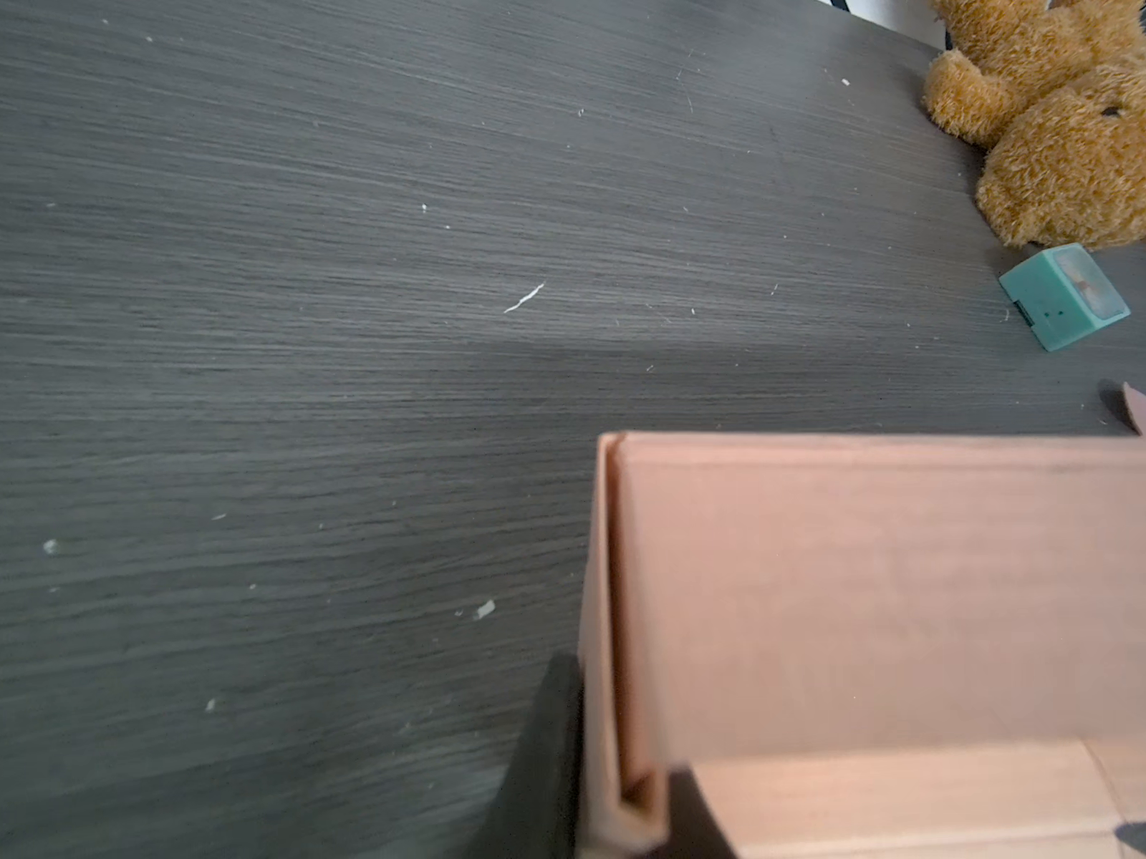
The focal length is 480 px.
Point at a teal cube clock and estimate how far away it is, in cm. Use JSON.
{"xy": [1060, 290], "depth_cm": 32.3}
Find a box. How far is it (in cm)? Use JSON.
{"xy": [931, 646], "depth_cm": 6.5}
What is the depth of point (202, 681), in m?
0.127
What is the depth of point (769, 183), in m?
0.298
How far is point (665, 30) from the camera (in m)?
0.326
